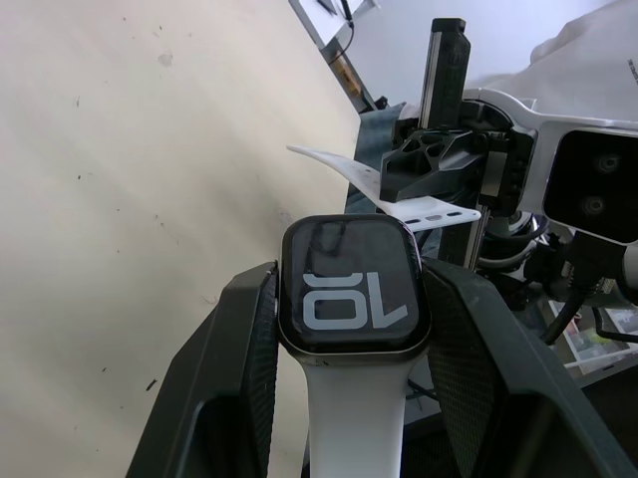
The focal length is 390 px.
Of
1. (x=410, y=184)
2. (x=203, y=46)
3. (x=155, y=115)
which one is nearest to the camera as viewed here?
(x=410, y=184)

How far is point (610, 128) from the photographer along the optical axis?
136 mm

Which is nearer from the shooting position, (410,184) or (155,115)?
(410,184)

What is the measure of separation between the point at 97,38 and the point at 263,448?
0.22m

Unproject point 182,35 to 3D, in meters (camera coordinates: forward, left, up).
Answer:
(0.270, 0.092, 0.140)

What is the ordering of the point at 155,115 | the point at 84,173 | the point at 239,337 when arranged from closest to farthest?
the point at 239,337 → the point at 84,173 → the point at 155,115

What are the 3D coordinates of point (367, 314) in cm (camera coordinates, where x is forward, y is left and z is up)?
(8.4, -1.1, -1.7)

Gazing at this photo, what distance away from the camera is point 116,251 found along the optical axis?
0.16 meters

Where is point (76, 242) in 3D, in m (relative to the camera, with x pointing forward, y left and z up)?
(0.147, 0.090, -0.002)

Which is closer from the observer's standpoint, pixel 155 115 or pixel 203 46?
pixel 155 115

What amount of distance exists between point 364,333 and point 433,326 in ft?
0.06

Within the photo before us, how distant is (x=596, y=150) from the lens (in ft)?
0.46

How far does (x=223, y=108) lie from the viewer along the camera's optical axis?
276mm

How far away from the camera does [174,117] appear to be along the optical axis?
22.9cm

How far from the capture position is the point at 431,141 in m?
0.14

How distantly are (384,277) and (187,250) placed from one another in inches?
4.98

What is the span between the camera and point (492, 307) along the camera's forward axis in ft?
0.23

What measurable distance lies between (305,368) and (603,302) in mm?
299

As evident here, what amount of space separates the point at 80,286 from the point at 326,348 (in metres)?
0.11

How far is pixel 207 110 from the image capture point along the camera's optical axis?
261mm

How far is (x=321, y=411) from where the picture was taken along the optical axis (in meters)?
0.09

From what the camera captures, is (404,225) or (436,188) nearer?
(404,225)

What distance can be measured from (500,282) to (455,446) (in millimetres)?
282
